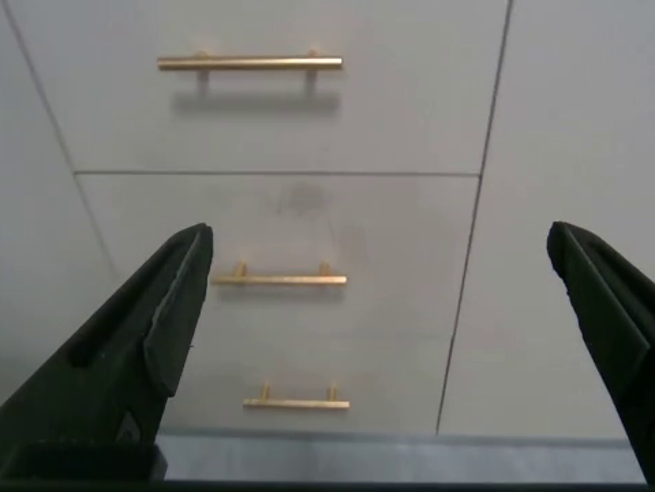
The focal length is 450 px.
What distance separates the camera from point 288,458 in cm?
75.2

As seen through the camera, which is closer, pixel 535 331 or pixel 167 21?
pixel 167 21

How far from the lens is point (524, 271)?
538mm

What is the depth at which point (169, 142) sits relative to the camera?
0.44 meters

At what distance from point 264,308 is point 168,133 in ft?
0.83

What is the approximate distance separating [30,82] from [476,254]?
1.568 feet

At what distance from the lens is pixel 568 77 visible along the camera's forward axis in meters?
0.39

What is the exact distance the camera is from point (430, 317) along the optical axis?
59.2cm

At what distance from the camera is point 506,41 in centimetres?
36.8

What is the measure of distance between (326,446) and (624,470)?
0.49m

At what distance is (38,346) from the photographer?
67.4 cm

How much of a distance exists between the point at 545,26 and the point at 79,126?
42.3cm

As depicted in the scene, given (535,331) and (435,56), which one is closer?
(435,56)

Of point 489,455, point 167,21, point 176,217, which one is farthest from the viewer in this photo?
point 489,455

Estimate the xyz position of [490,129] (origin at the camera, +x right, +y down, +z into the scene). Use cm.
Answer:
(15.6, -11.2, 42.1)

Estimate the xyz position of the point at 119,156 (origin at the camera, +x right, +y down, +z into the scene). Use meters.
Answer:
(-0.204, -0.088, 0.451)

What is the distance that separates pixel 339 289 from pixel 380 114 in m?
0.23

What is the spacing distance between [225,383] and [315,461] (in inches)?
8.06

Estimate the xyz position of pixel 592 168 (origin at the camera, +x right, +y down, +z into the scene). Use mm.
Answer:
(272, -79, 445)

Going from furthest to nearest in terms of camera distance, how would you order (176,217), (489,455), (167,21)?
1. (489,455)
2. (176,217)
3. (167,21)

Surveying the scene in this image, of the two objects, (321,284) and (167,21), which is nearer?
(167,21)

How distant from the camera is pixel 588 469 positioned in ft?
2.31

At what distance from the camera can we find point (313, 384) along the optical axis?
0.70m
